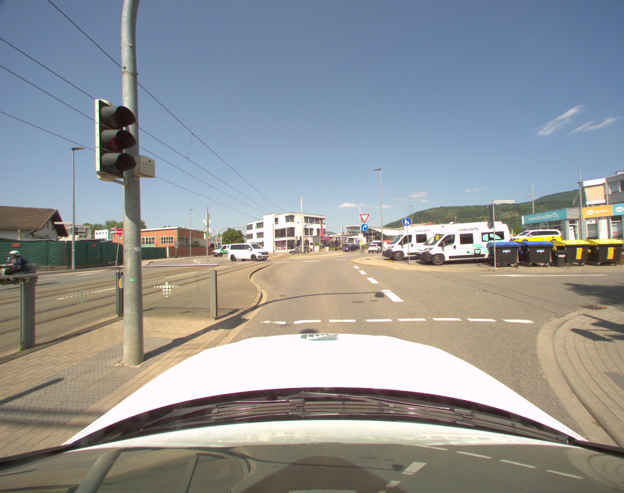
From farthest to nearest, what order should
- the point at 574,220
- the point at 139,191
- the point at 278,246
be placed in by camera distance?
the point at 278,246 > the point at 574,220 > the point at 139,191

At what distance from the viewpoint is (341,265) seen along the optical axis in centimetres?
1753

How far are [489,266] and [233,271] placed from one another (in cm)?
1529

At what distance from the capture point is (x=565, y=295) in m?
6.65

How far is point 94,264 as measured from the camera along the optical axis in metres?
19.9

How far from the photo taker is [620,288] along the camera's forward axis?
7064 millimetres

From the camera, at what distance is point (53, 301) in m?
6.55

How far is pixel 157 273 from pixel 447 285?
49.8 feet

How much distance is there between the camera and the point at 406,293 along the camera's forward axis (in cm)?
709

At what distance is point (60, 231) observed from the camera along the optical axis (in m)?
36.6

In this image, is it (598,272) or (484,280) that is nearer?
(484,280)

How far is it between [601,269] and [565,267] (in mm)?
1292

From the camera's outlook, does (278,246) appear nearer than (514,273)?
No

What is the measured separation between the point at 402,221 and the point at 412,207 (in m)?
35.7

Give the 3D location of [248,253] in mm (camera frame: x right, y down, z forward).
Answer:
(-7370, 864, 25187)

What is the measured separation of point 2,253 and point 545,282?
30.0 meters

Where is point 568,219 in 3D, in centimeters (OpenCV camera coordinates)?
(3269, -328, 3022)

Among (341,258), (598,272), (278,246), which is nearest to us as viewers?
(598,272)

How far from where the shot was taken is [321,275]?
1190 centimetres

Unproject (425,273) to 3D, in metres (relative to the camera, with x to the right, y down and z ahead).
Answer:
(5.47, 1.42, 11.77)

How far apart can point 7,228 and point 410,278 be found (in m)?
41.8

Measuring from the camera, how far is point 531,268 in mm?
12883
